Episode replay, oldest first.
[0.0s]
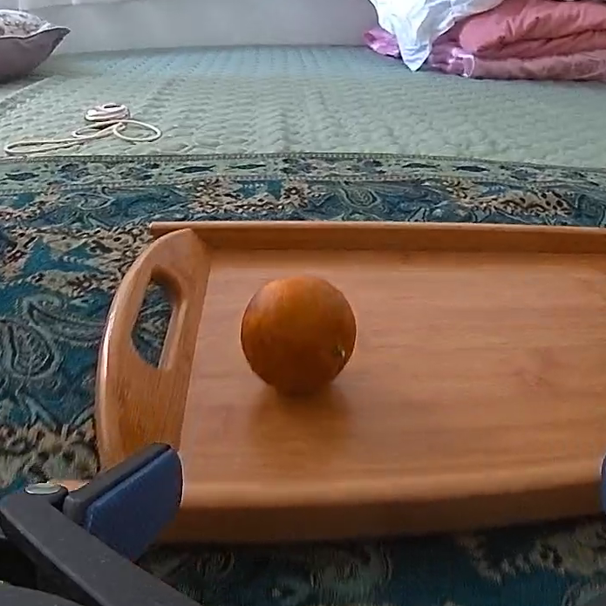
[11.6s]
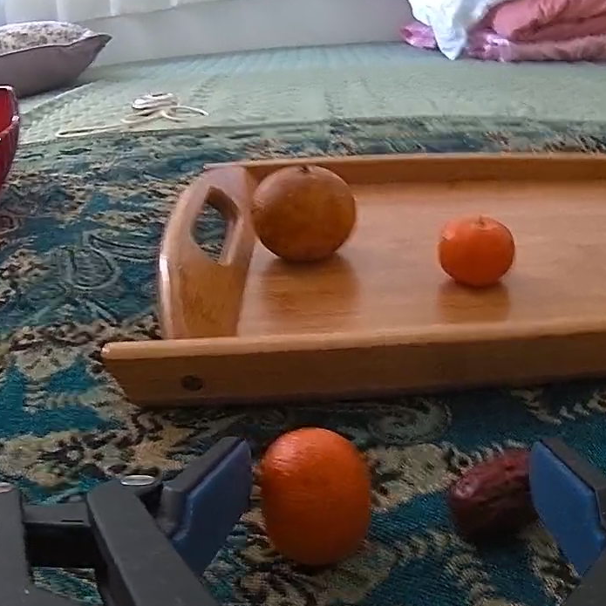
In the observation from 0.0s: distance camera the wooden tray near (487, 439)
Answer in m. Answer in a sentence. In camera coordinates, the wooden tray near (487, 439) has a depth of 0.275 m.
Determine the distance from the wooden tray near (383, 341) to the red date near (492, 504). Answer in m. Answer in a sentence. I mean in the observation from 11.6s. Measured in 3D, the distance from the wooden tray near (383, 341) to the red date near (492, 504) is 0.076 m.
